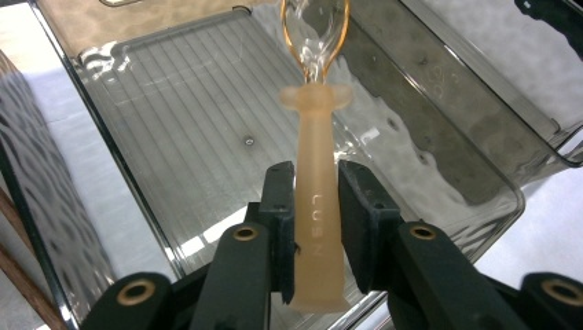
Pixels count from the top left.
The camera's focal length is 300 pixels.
Q: If you stretched a string from the translucent peach plastic spoon at <315, 158> straight to the spot at <106, 117>, how long would it be? Tell me briefly.
A: ~7.2 inches
Q: Checking: how far is the spot at <226, 46> from my camera right now? Answer in a sentence.
A: The spot at <226, 46> sits about 10.0 inches away.
Q: How much distance separates the camera from the spot at <173, 87>? Tell me briefly.
A: 8.9 inches from the camera.
Q: Looking at this photo, what's the depth of the translucent peach plastic spoon at <315, 158>? Answer in a sentence.
A: I'd estimate 3.4 inches.
Q: So which is further, the spot at <85, 160> or the spot at <520, 50>? Answer in a sentence.
A: The spot at <520, 50> sits farther back.
